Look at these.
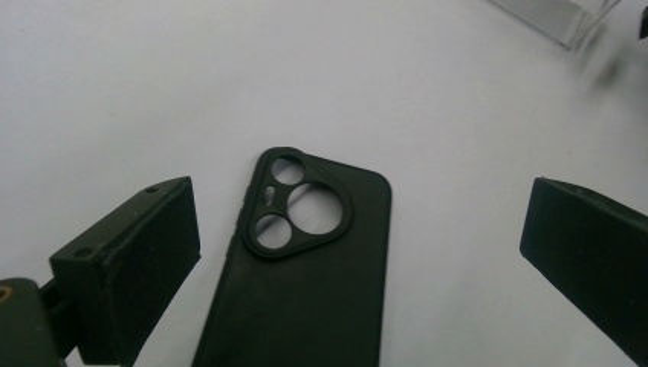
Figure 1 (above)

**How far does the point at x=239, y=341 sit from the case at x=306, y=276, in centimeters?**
~4 cm

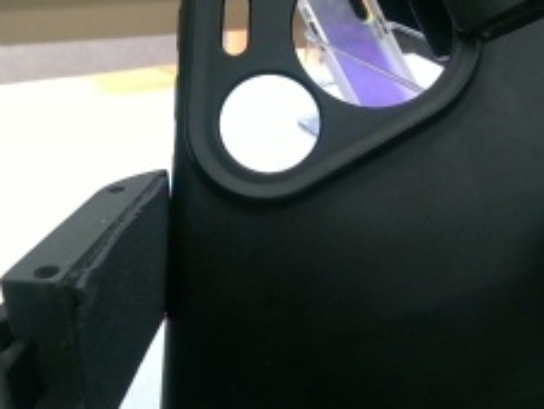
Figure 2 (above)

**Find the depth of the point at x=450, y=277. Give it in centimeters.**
~9 cm

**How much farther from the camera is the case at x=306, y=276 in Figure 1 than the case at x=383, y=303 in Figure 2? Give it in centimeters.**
7 cm

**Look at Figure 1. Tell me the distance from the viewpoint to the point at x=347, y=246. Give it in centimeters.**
~17 cm

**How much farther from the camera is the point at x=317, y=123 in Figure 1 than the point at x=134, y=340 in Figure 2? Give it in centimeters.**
13 cm

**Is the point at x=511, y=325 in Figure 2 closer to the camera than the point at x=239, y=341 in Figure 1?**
yep

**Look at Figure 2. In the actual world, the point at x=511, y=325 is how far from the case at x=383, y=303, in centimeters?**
~2 cm

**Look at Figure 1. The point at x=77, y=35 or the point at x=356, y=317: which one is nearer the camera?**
the point at x=356, y=317

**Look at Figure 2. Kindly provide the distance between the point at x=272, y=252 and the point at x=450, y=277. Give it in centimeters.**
~3 cm

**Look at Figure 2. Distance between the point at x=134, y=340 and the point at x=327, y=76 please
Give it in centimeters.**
~34 cm

